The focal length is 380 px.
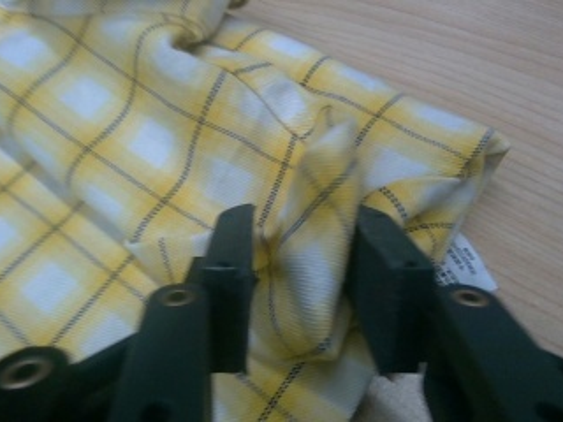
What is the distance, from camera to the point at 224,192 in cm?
11.4

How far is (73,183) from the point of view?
12.4 centimetres

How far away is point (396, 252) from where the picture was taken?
7.5cm

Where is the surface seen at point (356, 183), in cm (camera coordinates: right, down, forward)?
(1.8, -0.7, 9.2)

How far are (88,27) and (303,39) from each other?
0.09 meters

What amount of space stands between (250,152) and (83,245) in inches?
2.35

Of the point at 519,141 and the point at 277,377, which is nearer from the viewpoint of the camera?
the point at 277,377

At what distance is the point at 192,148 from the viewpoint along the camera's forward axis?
125 mm

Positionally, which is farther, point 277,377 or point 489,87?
point 489,87

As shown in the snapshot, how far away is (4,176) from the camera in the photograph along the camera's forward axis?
139 millimetres

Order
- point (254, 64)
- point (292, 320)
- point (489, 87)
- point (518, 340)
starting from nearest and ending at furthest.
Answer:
1. point (518, 340)
2. point (292, 320)
3. point (254, 64)
4. point (489, 87)

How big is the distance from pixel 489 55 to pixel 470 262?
101 millimetres

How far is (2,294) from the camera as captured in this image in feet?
0.39

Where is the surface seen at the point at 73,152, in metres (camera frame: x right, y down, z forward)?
(-0.073, -0.021, 0.130)

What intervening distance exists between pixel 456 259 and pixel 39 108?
0.15 m

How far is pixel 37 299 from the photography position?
0.387 ft

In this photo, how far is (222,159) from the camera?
0.12 meters
